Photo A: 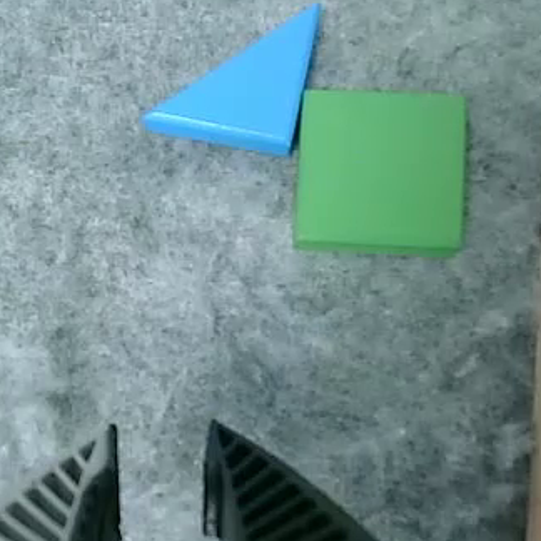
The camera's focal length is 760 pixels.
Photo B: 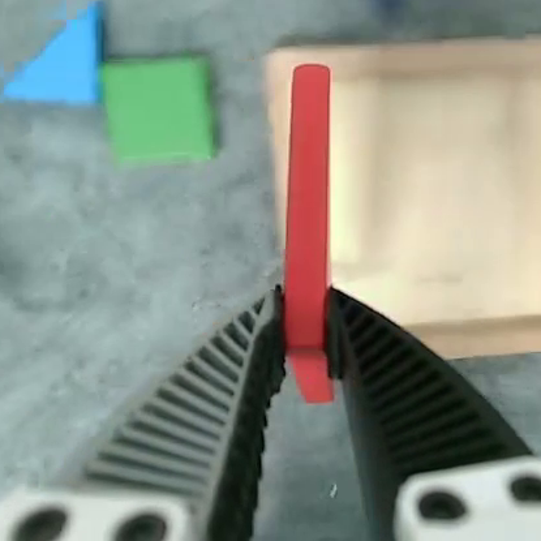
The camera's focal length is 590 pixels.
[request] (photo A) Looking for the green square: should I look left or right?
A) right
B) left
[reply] A)
